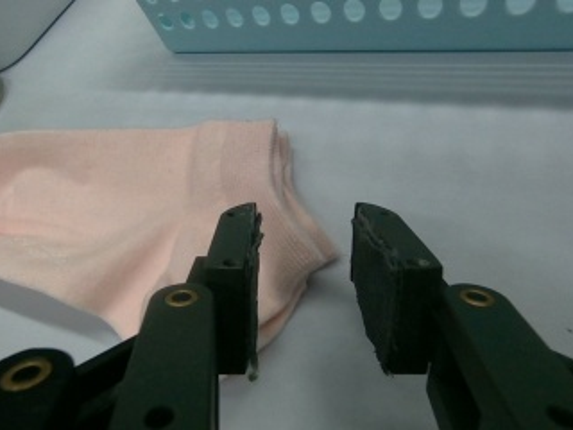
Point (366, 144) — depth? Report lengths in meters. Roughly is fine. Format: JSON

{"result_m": 0.15}

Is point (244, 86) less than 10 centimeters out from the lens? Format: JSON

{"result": false}

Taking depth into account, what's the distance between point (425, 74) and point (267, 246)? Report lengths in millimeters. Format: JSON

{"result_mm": 104}

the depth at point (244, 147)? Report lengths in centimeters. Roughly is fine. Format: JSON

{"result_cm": 15}

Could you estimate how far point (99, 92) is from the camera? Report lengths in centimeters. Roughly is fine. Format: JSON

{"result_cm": 23}

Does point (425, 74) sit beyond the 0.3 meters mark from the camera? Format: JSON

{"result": false}

